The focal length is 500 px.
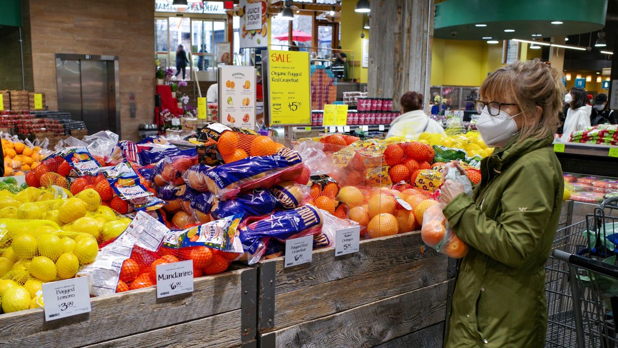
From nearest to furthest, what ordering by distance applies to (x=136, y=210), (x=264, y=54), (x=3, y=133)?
1. (x=136, y=210)
2. (x=264, y=54)
3. (x=3, y=133)

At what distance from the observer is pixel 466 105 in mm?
14070

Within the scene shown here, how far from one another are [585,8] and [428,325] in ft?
29.8

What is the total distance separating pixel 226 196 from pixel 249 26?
26.9 ft

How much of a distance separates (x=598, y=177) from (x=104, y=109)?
9.12 meters

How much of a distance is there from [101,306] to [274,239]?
641mm

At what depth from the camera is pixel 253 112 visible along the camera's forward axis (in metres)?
4.01

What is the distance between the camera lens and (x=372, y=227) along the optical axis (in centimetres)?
220

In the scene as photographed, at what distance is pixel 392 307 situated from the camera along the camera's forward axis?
2211 millimetres

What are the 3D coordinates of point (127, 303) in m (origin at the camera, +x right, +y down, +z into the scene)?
(-0.53, 0.38, 1.47)

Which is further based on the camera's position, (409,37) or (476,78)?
(476,78)

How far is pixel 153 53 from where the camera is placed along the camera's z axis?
10664 mm

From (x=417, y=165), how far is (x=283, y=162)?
3.47 feet

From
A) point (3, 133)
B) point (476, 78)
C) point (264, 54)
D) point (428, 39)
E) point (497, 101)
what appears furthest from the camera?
point (476, 78)

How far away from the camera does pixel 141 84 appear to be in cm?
1059

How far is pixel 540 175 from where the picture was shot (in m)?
1.57

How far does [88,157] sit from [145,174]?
0.29 metres

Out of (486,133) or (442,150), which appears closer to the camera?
(486,133)

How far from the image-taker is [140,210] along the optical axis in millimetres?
1992

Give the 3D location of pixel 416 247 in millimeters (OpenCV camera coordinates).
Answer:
(485, 332, 2258)

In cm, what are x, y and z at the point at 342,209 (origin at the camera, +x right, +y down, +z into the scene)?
(15, 16, 229)

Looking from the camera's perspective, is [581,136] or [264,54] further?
[581,136]

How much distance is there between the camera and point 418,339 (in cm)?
236
